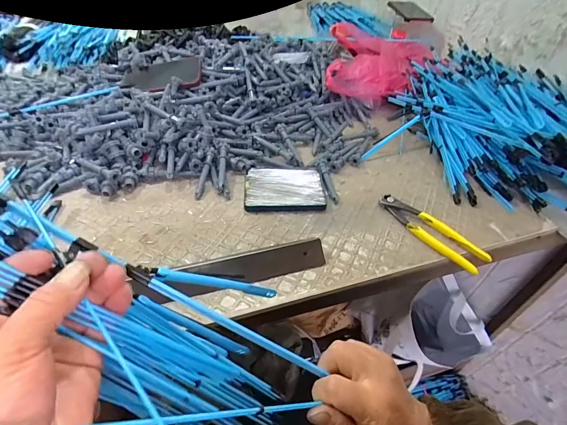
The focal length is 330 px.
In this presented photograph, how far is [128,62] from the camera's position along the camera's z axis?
706mm

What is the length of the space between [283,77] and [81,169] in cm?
44.5

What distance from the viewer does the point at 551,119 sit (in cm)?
53.9

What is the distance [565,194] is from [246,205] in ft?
1.703

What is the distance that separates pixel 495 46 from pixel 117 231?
36.98 inches

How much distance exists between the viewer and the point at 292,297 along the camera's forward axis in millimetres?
393

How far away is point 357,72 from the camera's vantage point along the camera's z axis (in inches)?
29.10

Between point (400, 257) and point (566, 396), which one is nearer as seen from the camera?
point (400, 257)

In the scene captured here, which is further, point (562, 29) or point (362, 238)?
point (562, 29)

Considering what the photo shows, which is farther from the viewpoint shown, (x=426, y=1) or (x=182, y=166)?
(x=426, y=1)

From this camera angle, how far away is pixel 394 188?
1.833ft

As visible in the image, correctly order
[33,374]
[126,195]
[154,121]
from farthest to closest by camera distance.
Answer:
[154,121] → [126,195] → [33,374]

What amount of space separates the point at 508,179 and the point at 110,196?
644 mm

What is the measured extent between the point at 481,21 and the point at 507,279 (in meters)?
0.663

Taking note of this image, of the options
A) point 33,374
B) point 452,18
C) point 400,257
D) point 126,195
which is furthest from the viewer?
point 452,18

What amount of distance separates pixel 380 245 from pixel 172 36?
69.9cm

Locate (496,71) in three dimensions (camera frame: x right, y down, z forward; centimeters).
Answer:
(44.3, -29.3, 68.0)

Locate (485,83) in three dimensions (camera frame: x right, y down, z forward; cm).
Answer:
(41.0, -26.3, 66.3)

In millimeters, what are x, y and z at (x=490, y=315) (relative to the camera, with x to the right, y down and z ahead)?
(591, 296, 930)

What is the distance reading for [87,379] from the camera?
7.67 inches

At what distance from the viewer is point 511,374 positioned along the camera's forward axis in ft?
2.844

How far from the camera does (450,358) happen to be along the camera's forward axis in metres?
0.959

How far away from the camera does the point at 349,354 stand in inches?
10.71
